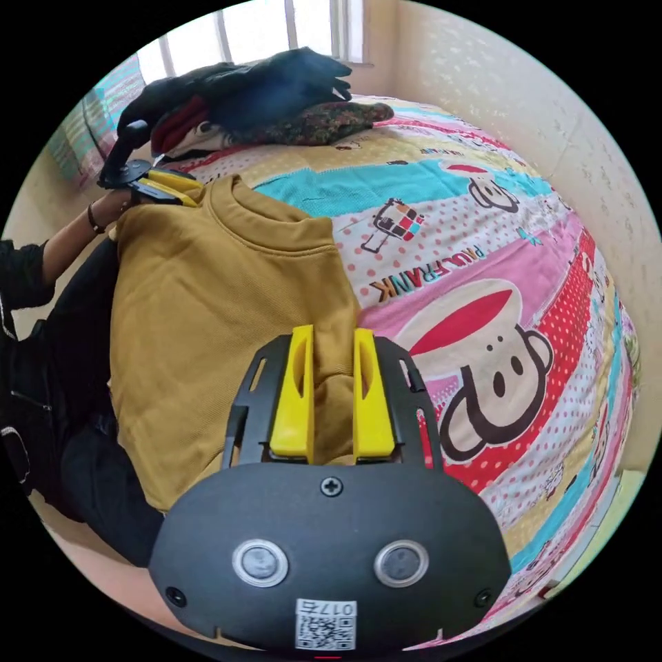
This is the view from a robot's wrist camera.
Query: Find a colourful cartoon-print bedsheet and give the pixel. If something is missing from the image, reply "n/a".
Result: x=483, y=290
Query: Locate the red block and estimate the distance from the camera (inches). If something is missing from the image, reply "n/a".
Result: n/a
